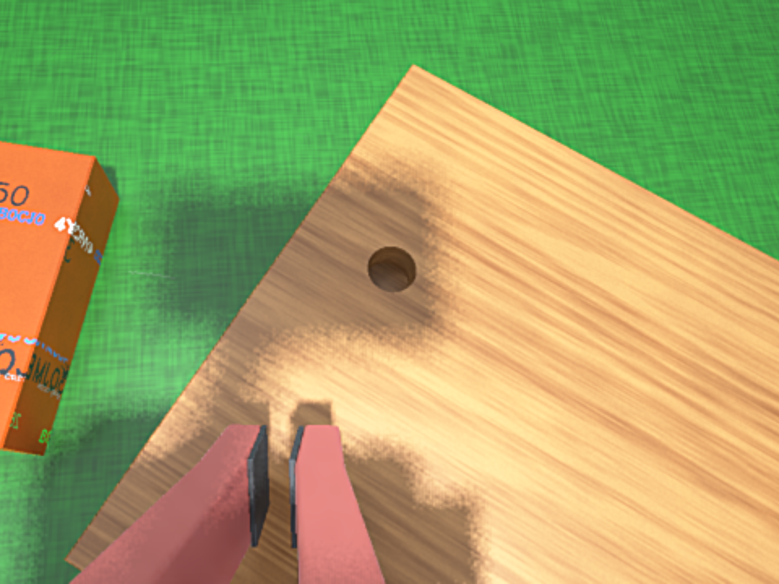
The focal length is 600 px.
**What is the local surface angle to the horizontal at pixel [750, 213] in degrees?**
0°

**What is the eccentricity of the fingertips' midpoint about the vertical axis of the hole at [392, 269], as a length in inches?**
2.7 inches

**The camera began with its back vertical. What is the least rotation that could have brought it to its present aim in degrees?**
69°

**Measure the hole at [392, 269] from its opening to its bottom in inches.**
0.5 inches

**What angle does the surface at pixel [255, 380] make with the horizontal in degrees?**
0°

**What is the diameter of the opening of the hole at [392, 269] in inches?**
0.6 inches

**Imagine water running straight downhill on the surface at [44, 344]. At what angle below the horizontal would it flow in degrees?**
89°

